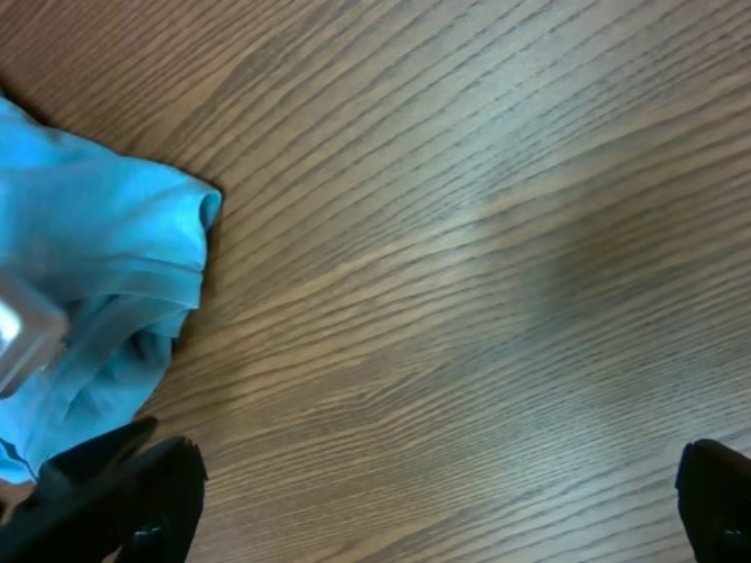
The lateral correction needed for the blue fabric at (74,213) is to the left.
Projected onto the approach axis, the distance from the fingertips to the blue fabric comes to 19.7 centimetres.
